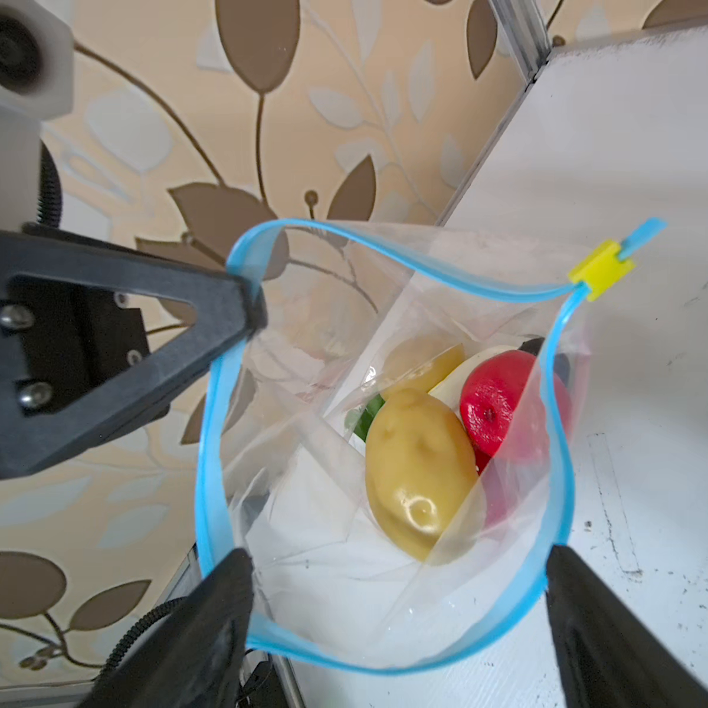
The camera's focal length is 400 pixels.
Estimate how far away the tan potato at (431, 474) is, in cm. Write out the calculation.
Physical span ≈ 6.3 cm
Endpoints: (367, 489), (475, 464)
Span in pixels = sqrt((475 - 367)^2 + (489 - 464)^2) = 111 px
Depth = focal length * physical span / span in pixels = 400 * 6.3 / 111 = 22.7 cm
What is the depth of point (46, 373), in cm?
11.5
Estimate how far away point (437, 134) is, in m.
0.55
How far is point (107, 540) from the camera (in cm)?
48.2
